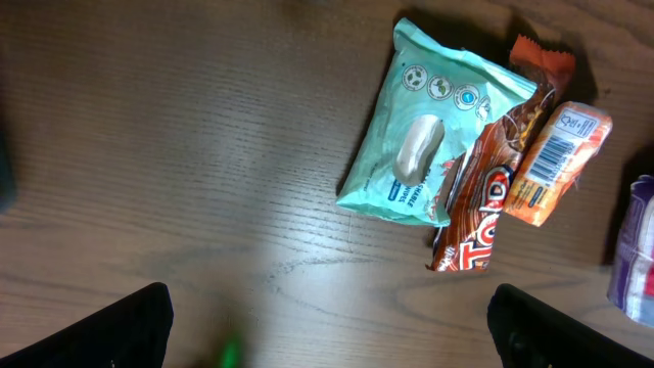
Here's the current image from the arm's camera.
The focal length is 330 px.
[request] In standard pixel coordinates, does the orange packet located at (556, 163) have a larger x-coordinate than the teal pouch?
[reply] Yes
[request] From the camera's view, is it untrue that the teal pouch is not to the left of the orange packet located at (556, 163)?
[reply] Yes
